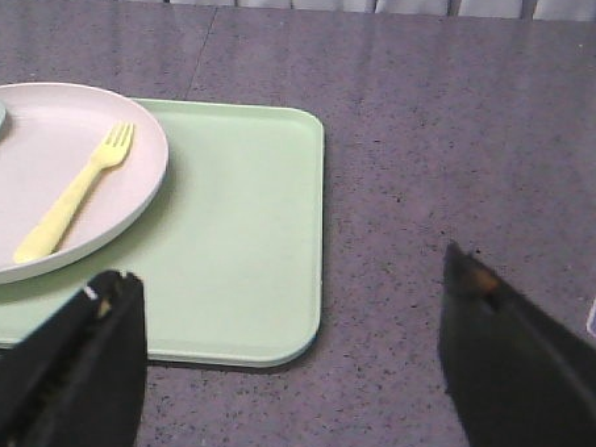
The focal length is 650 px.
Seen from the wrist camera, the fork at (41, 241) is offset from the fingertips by 16.0 centimetres to the left.
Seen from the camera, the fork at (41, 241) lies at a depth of 42.9 centimetres.
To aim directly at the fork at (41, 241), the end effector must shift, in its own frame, down.
